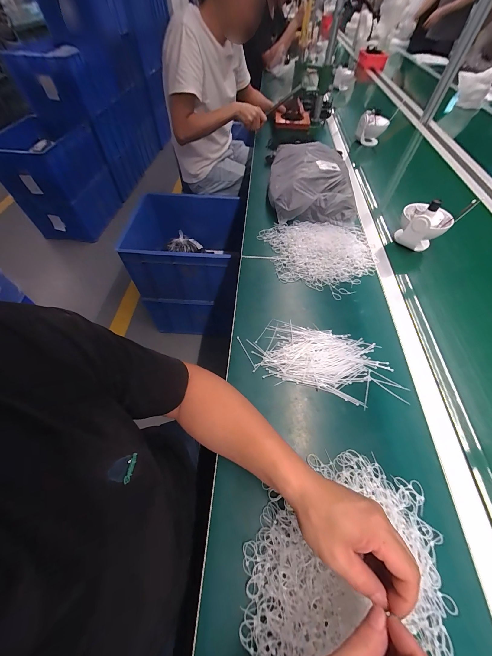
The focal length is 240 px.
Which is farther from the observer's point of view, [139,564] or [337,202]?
[337,202]

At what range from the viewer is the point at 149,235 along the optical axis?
4.027 ft

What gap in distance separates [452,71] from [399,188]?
47.7cm

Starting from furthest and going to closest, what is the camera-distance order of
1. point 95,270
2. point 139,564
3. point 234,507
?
point 95,270
point 234,507
point 139,564

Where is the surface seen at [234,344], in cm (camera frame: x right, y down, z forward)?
(-2.4, 3.3, 48.0)

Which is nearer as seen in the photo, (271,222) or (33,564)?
(33,564)

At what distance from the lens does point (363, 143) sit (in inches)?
41.21

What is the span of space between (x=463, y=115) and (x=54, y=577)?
235.9 cm

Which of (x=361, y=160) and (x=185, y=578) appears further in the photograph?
(x=361, y=160)

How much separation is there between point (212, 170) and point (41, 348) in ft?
4.19

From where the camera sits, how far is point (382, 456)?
1.221 ft

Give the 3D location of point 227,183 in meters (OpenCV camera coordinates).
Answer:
(-0.095, -0.726, 1.201)

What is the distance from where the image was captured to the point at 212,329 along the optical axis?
1.28 metres

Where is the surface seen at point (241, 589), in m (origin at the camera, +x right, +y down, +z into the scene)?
(-0.005, 0.316, 0.289)

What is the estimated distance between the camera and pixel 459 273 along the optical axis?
623 millimetres

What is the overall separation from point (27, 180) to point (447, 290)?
204.1 centimetres

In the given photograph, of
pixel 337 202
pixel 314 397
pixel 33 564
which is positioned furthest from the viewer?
pixel 337 202

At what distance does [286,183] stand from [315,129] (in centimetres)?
65.4

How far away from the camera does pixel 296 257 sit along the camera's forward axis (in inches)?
24.24

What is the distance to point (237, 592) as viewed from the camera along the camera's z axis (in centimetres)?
28.7

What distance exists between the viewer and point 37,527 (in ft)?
0.56

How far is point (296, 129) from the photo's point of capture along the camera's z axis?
1045 mm

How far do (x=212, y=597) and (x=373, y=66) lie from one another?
3022mm
